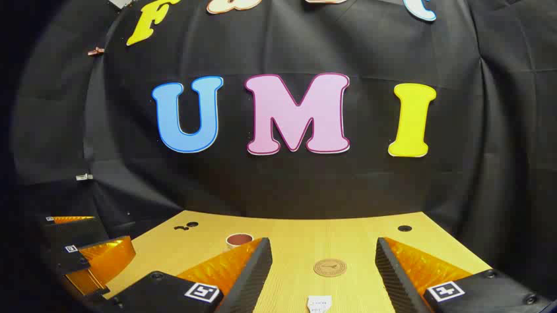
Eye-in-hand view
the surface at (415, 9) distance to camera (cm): 53.3
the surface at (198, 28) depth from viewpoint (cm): 66.8
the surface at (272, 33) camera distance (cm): 64.8
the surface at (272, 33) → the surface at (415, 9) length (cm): 61.7
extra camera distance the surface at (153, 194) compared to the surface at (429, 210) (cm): 17.5
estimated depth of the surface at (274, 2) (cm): 61.0
